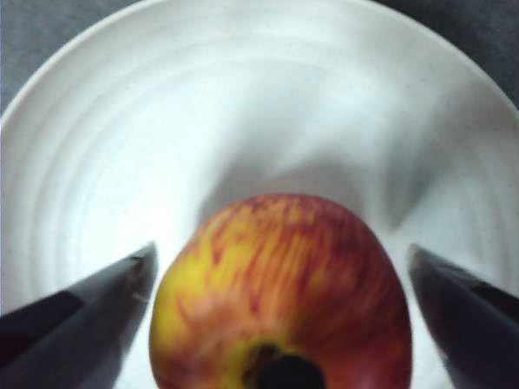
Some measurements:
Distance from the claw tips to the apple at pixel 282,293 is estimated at 5cm.
